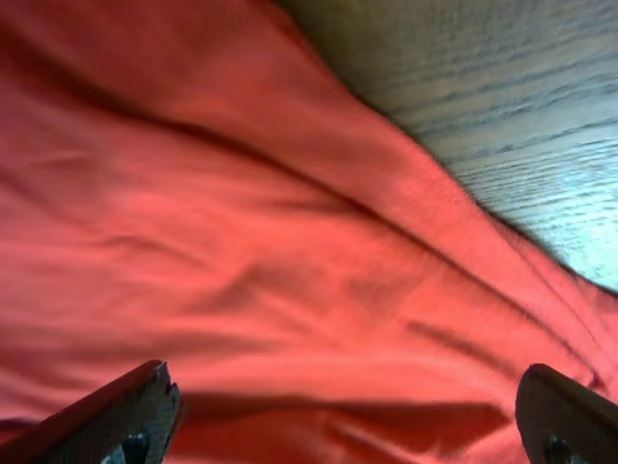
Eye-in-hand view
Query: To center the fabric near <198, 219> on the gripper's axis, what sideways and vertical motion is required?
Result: Left 5.1 cm / up 1.4 cm.
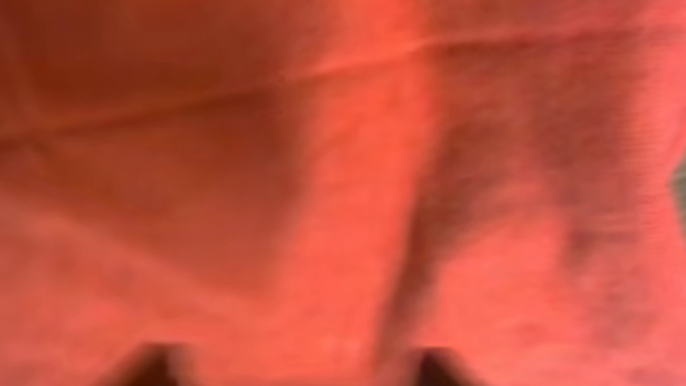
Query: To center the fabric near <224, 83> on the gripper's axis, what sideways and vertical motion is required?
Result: Left 1.6 cm / up 2.6 cm.
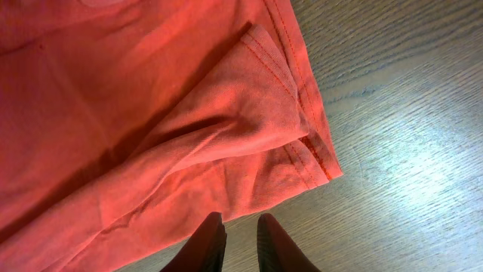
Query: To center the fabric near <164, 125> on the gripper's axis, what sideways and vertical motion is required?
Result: Left 5.5 cm / up 0.3 cm.
